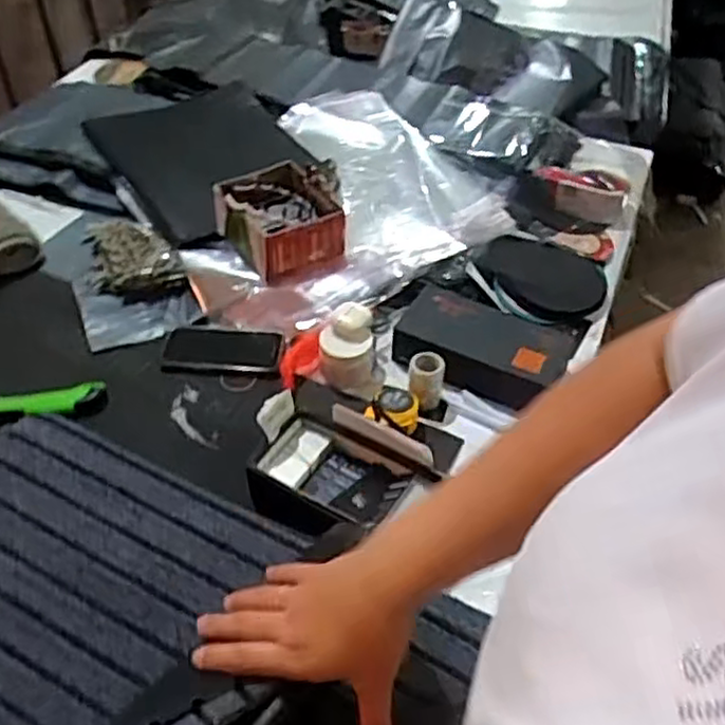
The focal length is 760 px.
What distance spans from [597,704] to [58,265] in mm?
1044

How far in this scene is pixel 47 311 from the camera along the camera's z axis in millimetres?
1025

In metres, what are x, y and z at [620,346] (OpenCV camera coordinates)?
(0.171, -0.011, 0.506)

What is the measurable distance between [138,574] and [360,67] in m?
1.091

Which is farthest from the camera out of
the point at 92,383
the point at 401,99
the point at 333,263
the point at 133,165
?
the point at 401,99

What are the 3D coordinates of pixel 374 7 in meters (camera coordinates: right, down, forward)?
(0.024, -0.737, 1.566)

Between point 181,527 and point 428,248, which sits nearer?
point 181,527

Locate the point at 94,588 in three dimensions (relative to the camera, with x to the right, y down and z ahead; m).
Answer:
(-0.247, 0.207, 0.698)

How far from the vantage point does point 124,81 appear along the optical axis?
1460mm

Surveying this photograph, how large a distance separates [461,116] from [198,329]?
24.23 inches

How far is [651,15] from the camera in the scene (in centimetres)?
185.6

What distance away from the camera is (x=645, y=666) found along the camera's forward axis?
0.241 meters

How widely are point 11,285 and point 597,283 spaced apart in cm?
84.6

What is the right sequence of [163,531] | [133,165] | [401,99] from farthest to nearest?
1. [401,99]
2. [133,165]
3. [163,531]

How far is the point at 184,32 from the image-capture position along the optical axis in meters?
1.575

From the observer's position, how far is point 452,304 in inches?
39.77

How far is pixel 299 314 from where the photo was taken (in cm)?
100.2

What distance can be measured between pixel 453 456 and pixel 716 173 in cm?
183.7

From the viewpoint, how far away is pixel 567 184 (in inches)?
48.23

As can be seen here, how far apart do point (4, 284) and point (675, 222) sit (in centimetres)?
202.1

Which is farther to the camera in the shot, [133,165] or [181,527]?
[133,165]

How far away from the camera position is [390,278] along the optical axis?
41.31 inches

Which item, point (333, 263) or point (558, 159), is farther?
point (558, 159)
